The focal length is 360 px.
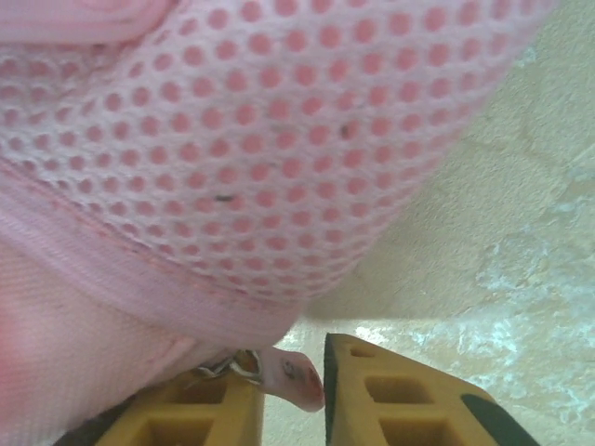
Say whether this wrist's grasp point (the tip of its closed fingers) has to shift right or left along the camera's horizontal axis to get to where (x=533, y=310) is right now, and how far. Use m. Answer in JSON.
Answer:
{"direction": "right", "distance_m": 0.063}

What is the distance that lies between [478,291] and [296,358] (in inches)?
2.03

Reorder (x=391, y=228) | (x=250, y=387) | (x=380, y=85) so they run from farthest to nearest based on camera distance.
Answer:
(x=391, y=228), (x=250, y=387), (x=380, y=85)

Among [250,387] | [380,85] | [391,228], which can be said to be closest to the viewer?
[380,85]

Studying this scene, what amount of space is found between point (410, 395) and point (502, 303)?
43 millimetres

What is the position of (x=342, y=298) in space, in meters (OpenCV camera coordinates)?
(0.012, 0.021, 0.099)

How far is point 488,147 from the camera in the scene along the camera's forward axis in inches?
3.38

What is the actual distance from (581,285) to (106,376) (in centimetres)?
11.1

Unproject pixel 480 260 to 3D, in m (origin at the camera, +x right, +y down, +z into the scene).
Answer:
(0.047, 0.010, 0.094)

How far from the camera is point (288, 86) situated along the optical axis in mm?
42

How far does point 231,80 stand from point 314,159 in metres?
0.014

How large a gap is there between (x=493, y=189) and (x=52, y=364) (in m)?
0.095

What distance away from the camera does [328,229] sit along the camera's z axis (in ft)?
0.170

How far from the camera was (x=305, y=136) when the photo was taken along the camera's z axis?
45mm

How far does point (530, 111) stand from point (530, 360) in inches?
2.65

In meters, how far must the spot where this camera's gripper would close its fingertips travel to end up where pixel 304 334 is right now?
0.010

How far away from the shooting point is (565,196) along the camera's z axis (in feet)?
0.290

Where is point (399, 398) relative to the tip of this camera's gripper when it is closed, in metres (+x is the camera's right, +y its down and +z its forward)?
(0.019, 0.000, -0.020)

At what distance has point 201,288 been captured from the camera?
0.053 m

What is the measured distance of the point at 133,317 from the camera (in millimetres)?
52

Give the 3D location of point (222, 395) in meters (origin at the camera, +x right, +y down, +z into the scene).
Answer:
(-0.015, 0.033, 0.069)

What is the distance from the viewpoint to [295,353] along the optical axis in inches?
3.47

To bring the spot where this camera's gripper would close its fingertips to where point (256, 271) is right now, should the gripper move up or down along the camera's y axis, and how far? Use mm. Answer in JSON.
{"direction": "up", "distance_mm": 28}

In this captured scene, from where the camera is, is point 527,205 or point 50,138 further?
point 527,205

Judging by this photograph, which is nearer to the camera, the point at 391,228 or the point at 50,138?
the point at 50,138

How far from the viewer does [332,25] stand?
3.9cm

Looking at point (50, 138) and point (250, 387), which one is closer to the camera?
point (50, 138)
